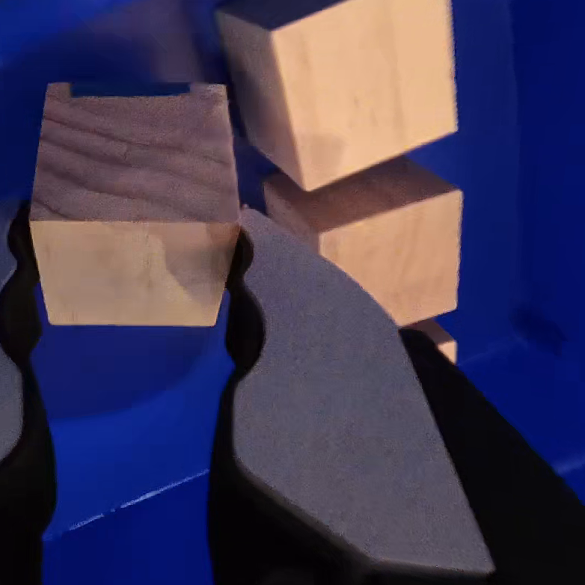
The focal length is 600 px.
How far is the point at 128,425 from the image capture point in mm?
217

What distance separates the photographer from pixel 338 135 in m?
0.142

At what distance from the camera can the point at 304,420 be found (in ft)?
0.265

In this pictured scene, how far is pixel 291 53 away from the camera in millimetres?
127

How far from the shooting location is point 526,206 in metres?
0.226

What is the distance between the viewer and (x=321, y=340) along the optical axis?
3.69 inches

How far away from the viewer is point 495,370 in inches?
10.35

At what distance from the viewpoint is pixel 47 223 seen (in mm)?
101

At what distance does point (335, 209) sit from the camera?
0.531 feet
